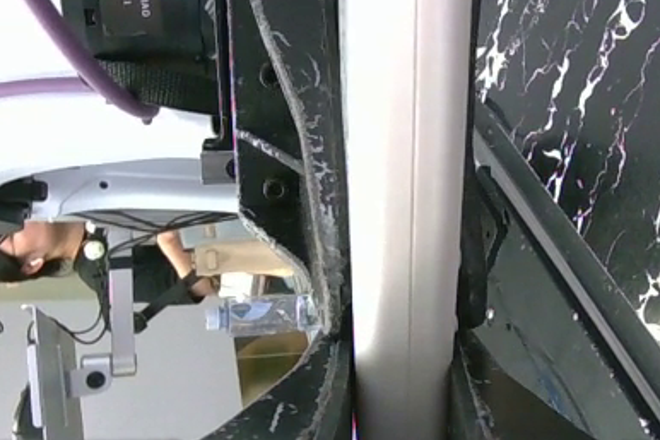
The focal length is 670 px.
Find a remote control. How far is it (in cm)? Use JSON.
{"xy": [404, 83], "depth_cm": 9.2}
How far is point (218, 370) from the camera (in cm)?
261.5
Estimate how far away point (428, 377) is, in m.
0.109
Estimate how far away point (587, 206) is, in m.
0.442
